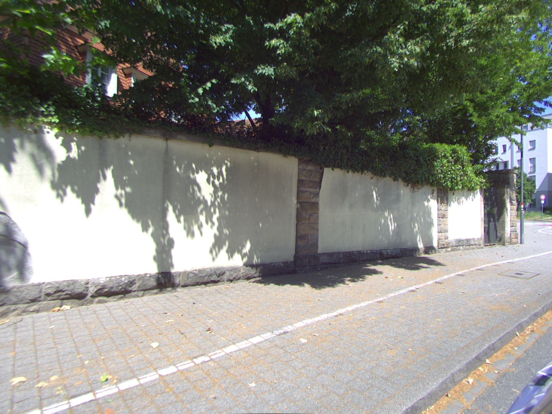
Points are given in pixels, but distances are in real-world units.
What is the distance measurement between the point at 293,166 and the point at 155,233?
2.97 m

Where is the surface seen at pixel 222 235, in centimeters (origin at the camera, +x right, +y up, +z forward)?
(-92, -48, 594)

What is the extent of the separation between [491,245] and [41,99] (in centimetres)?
1370

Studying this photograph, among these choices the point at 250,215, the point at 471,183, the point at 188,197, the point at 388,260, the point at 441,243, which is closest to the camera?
the point at 188,197

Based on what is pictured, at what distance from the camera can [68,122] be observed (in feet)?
14.7

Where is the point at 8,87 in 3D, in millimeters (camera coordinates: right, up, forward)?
(-3320, 1426, 4212)

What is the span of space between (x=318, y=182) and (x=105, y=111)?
4.16m

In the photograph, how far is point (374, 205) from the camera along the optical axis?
8.37m

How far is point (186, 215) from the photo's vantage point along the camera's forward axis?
18.1 feet

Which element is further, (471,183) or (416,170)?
(471,183)

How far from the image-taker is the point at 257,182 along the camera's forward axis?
6369 millimetres

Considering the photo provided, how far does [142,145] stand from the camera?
512cm

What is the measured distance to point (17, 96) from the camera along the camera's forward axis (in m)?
4.21

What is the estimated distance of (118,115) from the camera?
5.52 meters

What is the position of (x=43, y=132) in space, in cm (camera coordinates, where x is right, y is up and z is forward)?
(-298, 91, 435)

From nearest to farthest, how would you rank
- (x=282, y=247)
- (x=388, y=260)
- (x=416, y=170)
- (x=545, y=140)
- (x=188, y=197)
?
(x=188, y=197), (x=282, y=247), (x=388, y=260), (x=416, y=170), (x=545, y=140)

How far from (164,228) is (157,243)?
9.2 inches

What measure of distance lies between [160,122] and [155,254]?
2.08 metres

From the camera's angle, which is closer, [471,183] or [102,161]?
[102,161]

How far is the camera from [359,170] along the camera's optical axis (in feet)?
26.3

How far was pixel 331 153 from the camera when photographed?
23.9 ft

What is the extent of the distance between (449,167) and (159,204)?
27.4 feet

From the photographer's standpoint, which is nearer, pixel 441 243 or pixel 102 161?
pixel 102 161
